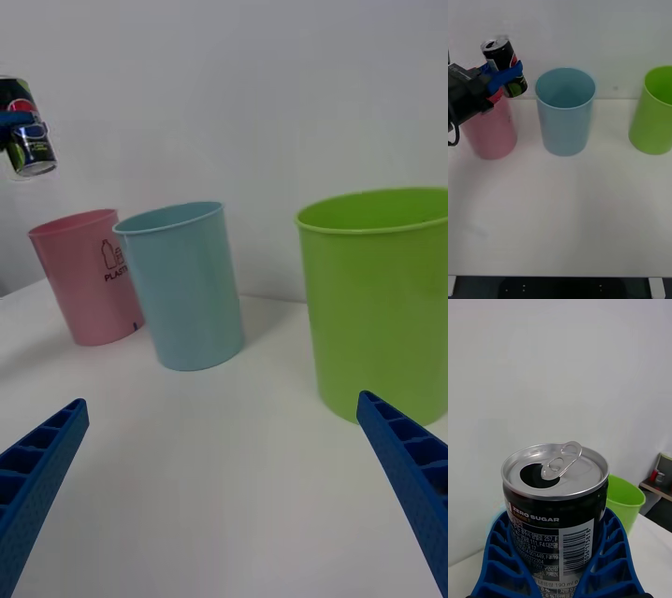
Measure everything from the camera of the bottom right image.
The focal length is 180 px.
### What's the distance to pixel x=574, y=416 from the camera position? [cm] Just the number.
56.3

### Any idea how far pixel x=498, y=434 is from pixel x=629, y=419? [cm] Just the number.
64.0

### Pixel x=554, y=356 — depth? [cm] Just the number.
43.1

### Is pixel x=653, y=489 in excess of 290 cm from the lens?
no

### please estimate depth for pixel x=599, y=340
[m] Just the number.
0.515

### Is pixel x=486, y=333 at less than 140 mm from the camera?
no

